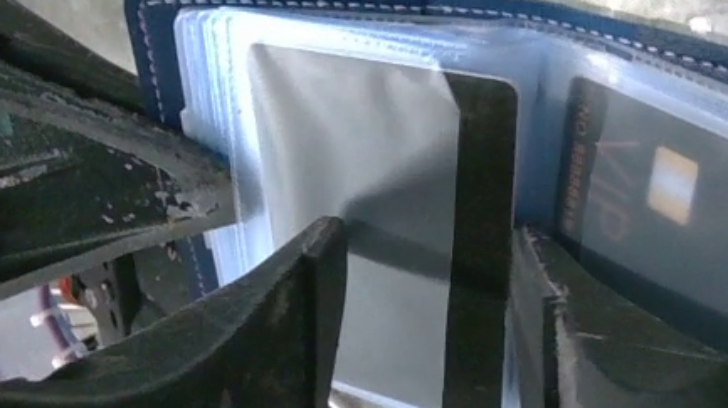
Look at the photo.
Pulling the dark card at <701, 225> toward the side edge of the photo it's farthest from: right or left? Answer: left
Suppose the dark card at <701, 225> gets nudged to the left in the picture; would it end up more centred? Answer: yes
